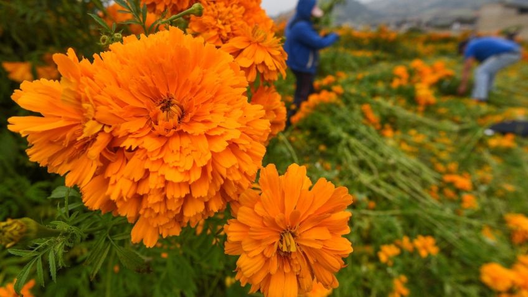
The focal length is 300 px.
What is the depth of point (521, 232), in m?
1.935
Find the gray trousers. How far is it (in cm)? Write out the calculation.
Location: (491, 72)
Endpoints: (472, 95), (509, 52)
Apparent size = √((509 − 472)² + (95 − 52)²) = 57 px
True size ≈ 74.5 cm
Depth = focal length × true size / apparent size = 300 × 74.5 / 57 = 392.1 cm
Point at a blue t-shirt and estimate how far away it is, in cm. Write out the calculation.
Location: (489, 48)
Endpoints: (464, 51), (518, 45)
Apparent size = √((518 − 464)² + (51 − 45)²) = 54 px
True size ≈ 73.2 cm
Depth = focal length × true size / apparent size = 300 × 73.2 / 54 = 406.7 cm
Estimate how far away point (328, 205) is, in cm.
88.5
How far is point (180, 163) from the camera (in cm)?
80.6
